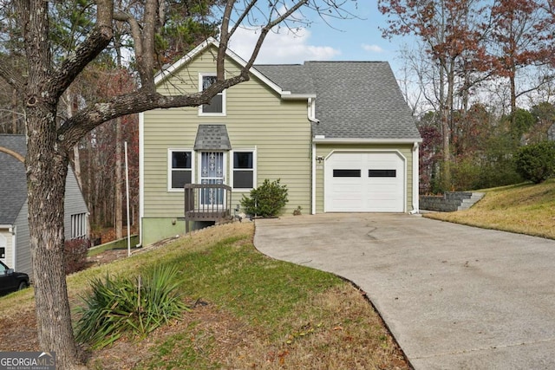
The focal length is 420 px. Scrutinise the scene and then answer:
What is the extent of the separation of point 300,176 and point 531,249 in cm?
857

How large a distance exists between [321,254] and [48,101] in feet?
16.7

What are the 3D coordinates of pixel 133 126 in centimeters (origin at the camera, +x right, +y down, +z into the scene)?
(-863, -355, 2511)

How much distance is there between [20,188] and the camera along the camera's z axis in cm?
1734

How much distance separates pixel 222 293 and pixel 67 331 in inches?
91.1

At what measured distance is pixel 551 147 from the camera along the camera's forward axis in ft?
44.0

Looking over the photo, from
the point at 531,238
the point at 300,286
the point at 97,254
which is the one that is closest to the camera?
the point at 300,286

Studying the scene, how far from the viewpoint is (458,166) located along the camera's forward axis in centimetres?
1709

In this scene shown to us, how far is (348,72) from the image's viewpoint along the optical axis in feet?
58.9

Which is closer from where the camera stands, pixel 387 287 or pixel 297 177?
pixel 387 287

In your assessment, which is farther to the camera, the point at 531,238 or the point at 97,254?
the point at 97,254

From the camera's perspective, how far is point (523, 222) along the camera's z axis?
9609mm

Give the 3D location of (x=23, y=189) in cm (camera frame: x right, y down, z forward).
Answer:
(-1060, 18, 1744)

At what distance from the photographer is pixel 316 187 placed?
47.6ft

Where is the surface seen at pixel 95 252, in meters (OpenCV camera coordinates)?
(-8.04, 3.00, 18.48)

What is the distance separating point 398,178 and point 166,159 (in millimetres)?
8129

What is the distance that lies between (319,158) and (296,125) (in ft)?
4.67

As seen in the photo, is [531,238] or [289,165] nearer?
[531,238]

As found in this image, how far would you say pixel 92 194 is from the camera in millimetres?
32156

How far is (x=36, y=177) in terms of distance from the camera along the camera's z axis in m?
3.75

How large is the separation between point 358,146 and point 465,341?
37.1ft

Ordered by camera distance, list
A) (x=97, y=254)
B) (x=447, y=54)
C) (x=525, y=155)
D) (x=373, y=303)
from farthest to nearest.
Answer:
(x=447, y=54) → (x=97, y=254) → (x=525, y=155) → (x=373, y=303)

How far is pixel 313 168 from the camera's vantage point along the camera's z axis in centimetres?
1448
